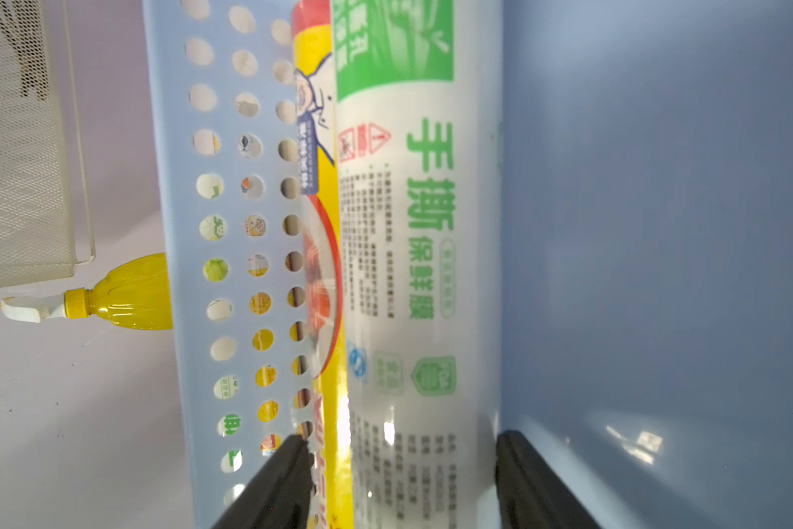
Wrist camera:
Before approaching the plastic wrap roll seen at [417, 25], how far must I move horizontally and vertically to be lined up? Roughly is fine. 0 centimetres to the right, 10 centimetres up
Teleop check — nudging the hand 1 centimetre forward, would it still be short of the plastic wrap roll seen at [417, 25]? Yes
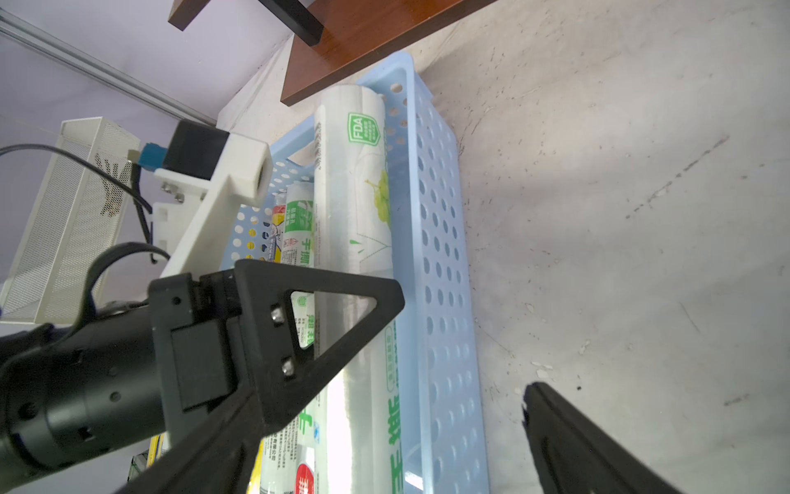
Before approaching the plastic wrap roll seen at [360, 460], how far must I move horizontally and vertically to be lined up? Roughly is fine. 2 centimetres to the left, 6 centimetres down
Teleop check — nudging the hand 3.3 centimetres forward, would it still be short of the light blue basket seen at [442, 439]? No
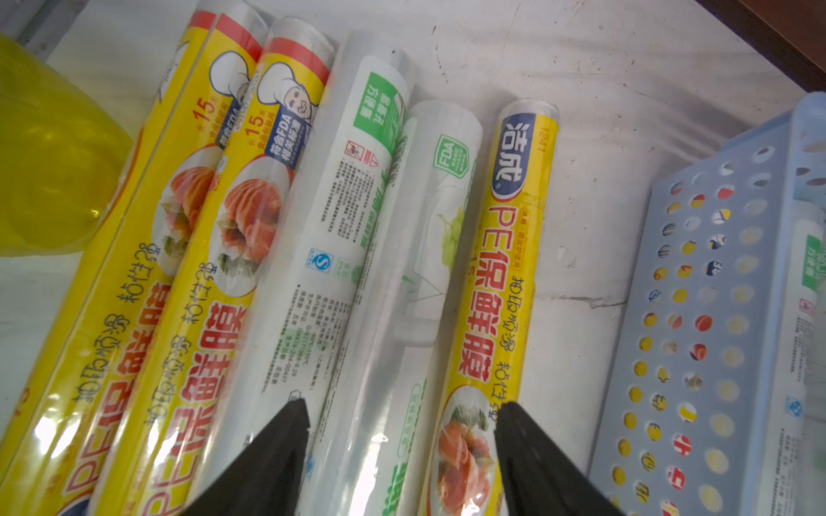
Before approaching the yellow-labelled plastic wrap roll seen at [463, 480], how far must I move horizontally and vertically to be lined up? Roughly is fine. 3 centimetres to the right, 8 centimetres down
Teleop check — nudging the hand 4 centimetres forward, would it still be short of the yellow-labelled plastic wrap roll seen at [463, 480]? No
